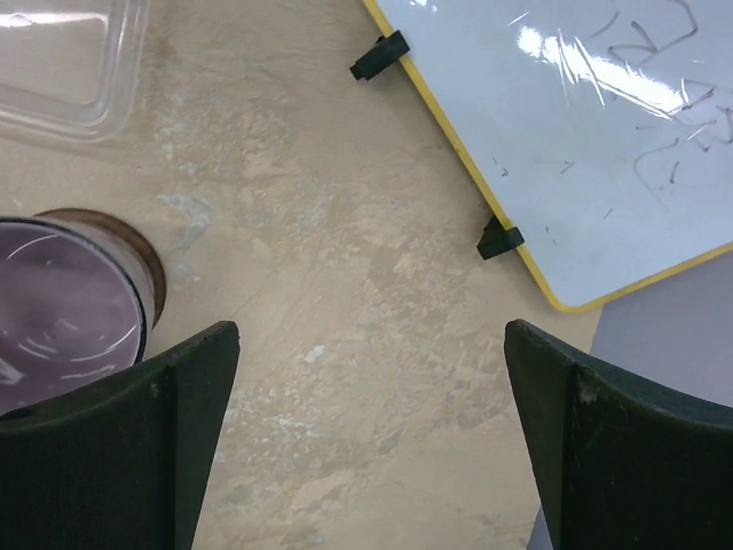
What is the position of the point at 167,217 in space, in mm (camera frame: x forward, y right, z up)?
(269, -124, 38)

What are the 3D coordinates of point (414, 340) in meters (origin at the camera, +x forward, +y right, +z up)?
(0.340, 0.030, -0.045)

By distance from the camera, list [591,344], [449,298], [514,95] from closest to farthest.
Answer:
[514,95], [449,298], [591,344]

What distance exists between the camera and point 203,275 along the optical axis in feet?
0.923

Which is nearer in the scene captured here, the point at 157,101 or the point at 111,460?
the point at 111,460

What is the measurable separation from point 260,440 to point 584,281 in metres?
0.262

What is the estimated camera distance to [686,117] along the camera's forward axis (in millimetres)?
269

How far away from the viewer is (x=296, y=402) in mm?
317

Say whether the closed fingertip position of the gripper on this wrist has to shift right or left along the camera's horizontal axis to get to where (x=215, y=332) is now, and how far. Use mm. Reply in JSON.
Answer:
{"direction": "left", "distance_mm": 45}

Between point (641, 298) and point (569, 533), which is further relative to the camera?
point (641, 298)

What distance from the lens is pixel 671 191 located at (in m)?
0.293

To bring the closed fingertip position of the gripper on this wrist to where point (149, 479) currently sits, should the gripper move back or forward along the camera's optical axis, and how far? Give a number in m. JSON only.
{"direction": "back", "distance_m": 0.058}

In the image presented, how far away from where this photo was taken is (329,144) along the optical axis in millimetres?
293

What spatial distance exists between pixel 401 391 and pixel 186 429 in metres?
0.249

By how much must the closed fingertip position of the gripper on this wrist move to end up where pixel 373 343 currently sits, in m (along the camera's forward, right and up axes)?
(0.180, 0.001, -0.029)

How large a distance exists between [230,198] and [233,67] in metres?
0.078

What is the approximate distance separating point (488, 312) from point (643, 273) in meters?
0.114

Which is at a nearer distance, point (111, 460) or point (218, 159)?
point (111, 460)

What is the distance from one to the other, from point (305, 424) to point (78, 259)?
0.587 ft

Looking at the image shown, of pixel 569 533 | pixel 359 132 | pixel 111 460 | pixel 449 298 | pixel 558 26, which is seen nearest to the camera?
pixel 111 460

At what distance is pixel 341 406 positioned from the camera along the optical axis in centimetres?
33.0

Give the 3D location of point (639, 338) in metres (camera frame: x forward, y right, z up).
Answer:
(0.400, 0.239, -0.052)

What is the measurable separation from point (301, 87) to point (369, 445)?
258mm

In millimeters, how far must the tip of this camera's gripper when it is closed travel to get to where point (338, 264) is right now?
164

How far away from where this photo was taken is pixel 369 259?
31.7cm

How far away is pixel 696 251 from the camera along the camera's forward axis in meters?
0.311

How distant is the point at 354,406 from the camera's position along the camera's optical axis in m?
0.333
